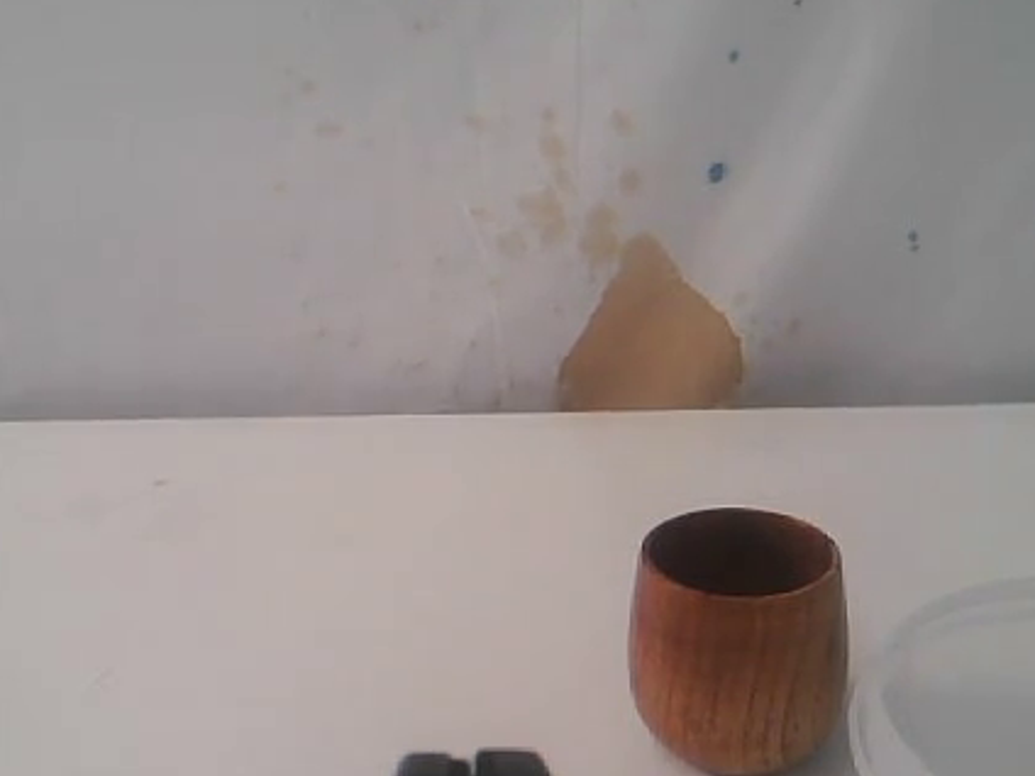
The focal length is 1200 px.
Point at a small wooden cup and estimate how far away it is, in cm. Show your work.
Location: (740, 606)
Endpoints: (738, 508), (738, 774)
Size in the image = 774 - 508 = 266 px
True size ≈ 9.2 cm
Depth = focal length × true size / size in the image = 1200 × 9.2 / 266 = 41.5 cm
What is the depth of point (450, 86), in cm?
61.9
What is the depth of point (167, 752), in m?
0.45
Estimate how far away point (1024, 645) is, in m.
0.45
